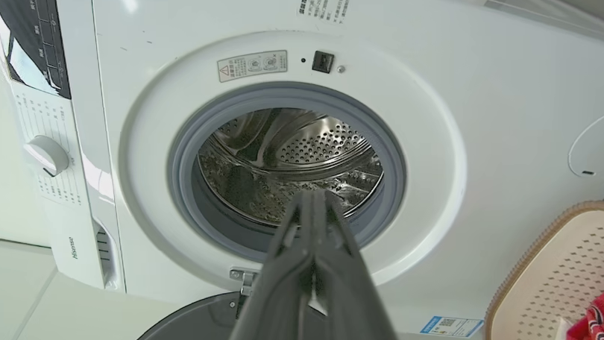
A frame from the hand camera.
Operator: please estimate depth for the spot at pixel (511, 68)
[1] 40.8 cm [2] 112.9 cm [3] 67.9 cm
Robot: 1
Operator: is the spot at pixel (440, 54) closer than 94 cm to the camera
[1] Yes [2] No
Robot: 1
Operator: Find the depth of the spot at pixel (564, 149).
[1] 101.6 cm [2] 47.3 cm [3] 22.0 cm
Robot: 2
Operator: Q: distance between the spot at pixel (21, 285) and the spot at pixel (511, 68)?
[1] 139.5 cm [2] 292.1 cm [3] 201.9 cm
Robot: 1
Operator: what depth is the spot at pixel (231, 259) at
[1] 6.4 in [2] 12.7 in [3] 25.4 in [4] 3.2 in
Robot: 3
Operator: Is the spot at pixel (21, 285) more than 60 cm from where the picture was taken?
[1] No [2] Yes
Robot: 2
